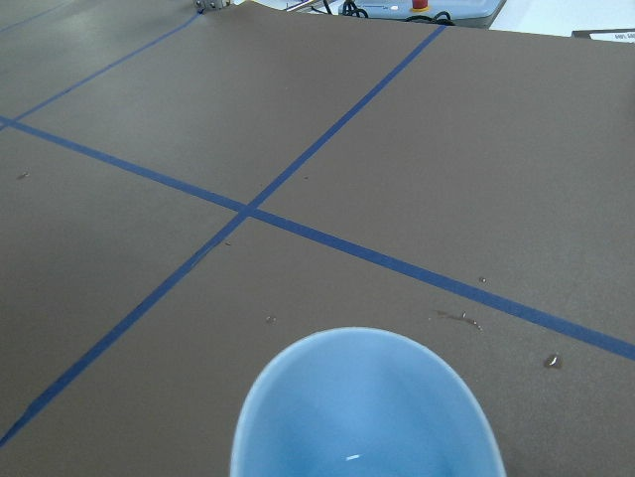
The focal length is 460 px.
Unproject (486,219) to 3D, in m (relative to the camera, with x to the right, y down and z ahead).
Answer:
(0.124, -0.013, 0.337)

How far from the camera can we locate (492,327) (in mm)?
272

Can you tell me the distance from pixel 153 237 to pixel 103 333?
9.2cm

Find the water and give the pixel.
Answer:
(352,458)

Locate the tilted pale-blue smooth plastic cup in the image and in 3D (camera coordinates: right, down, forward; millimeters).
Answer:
[367,407], at (20, 68, 183)

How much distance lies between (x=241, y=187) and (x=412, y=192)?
149 millimetres

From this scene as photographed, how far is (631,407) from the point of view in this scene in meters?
0.229

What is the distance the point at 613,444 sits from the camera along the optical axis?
21.8 centimetres

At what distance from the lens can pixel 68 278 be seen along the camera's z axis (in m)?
0.353

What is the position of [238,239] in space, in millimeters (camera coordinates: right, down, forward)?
(-62, 3, 357)

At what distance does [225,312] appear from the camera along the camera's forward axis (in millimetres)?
307

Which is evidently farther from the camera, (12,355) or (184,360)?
(12,355)

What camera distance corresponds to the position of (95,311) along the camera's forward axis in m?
0.325

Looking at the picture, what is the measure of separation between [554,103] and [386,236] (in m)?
0.235

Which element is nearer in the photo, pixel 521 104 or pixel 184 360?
pixel 184 360

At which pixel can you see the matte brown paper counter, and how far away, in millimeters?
(446, 130), 426 millimeters

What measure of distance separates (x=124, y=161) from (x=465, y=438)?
1.384ft

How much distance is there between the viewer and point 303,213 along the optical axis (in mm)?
369

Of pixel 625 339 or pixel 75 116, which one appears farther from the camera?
pixel 75 116

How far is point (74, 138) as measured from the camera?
20.31 inches
